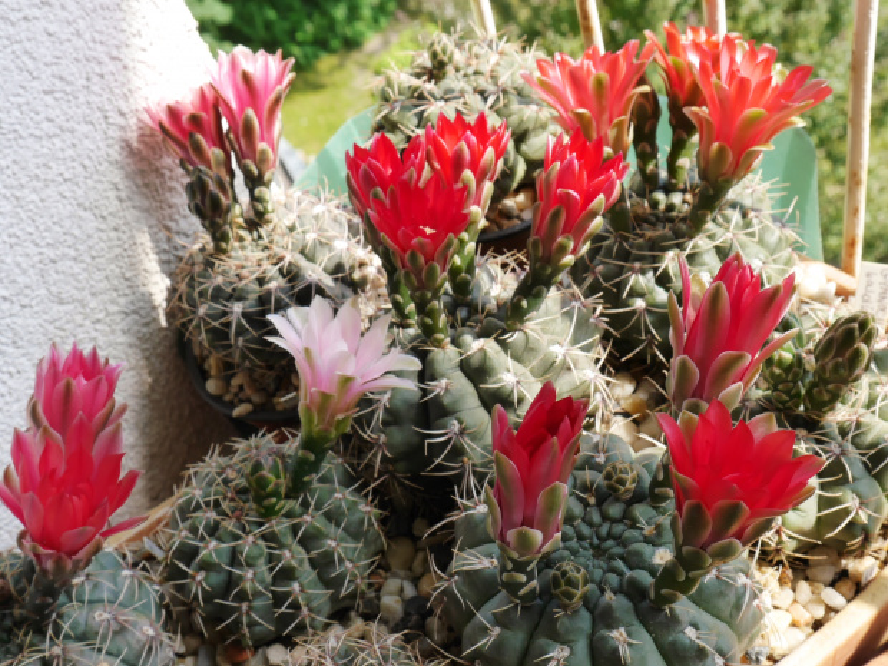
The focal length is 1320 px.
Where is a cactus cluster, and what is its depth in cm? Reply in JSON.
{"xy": [264, 290], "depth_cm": 45.5}
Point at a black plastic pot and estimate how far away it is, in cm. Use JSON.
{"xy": [229, 408], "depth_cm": 48.7}
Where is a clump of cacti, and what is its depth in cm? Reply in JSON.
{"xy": [249, 234], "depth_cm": 47.6}
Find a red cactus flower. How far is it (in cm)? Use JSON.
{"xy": [534, 470], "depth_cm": 33.5}
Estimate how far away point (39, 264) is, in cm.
45.1
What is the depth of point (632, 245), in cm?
41.8
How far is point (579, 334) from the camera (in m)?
0.405
